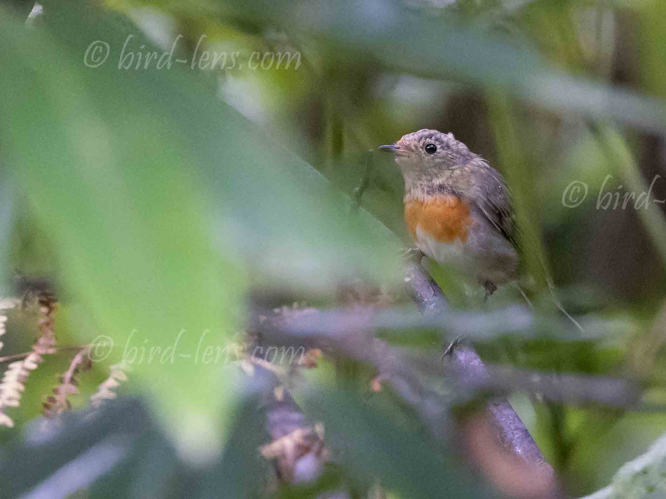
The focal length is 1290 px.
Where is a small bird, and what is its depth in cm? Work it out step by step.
Location: (458, 206)
Opposite edges: (411, 134), (504, 282)
Span in the image = sqrt((504 - 411)^2 + (282 - 134)^2) = 175 px
True span ≈ 8.5 cm
Distance from the camera = focal length * true span / span in the image = 1290 * 8.5 / 175 = 62.7 cm
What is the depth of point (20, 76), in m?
0.303
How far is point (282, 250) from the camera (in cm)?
29.1
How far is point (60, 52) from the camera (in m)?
0.306
